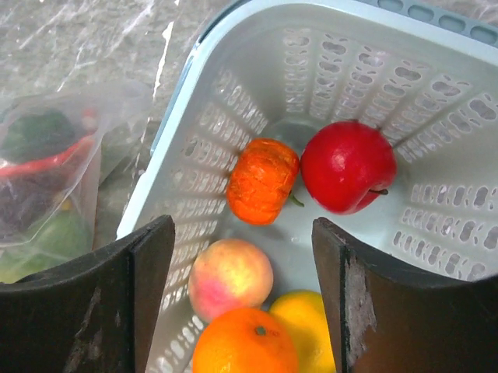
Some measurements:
1. Would a 4 inches advance of the TCP along its approach vector fall short of the orange pumpkin @ (263, 176)? Write 1 for yes and 0 for no.
0
2. The orange pumpkin @ (263, 176), left or right of the fingertips, and how much?
right 0.4 inches
